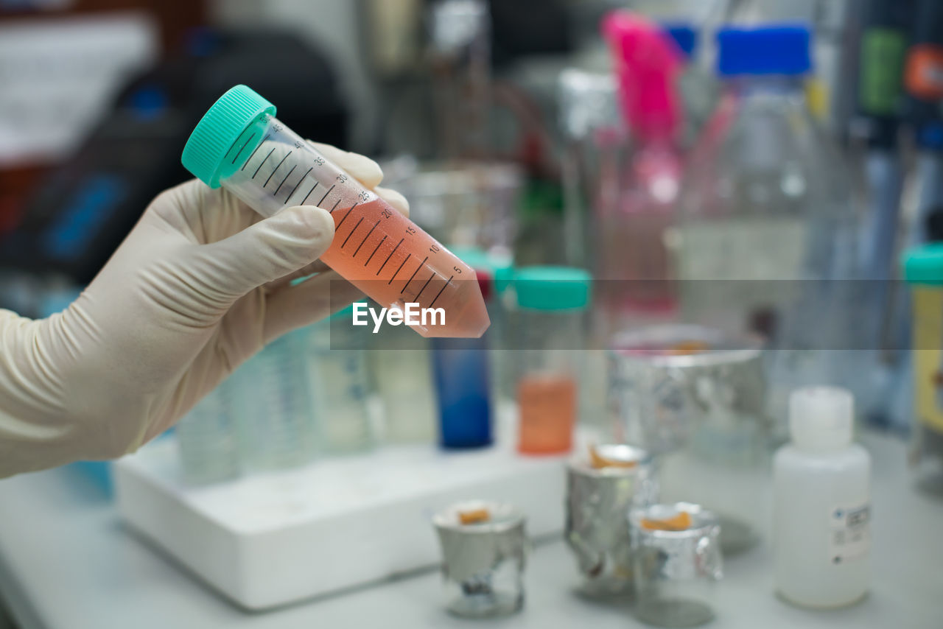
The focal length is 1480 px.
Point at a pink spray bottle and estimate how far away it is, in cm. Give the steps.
Position in the image: (642, 178)
Endpoints: (636, 320), (647, 23)
Apparent size = √((647 - 636)² + (320 - 23)²) = 297 px
True size ≈ 16.5 cm
Depth = focal length × true size / apparent size = 1480 × 16.5 / 297 = 82.2 cm
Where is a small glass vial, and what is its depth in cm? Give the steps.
Position in the image: (549, 353)
Endpoints: (545, 454), (552, 266)
Apparent size = √((552 - 545)² + (454 - 266)²) = 188 px
True size ≈ 8.8 cm
Depth = focal length × true size / apparent size = 1480 × 8.8 / 188 = 69.3 cm
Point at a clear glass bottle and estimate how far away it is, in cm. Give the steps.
Position in the image: (768, 212)
Endpoints: (751, 29), (782, 430)
Apparent size = √((782 - 751)² + (430 - 29)²) = 402 px
True size ≈ 20.9 cm
Depth = focal length × true size / apparent size = 1480 × 20.9 / 402 = 76.9 cm
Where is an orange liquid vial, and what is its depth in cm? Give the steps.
Position in the image: (353, 208)
Endpoints: (205, 114), (485, 326)
Apparent size = √((485 - 205)² + (326 - 114)²) = 351 px
True size ≈ 12.5 cm
Depth = focal length × true size / apparent size = 1480 × 12.5 / 351 = 52.7 cm
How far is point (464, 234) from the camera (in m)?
0.766
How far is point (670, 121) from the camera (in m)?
0.842
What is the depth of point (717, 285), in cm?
77.7
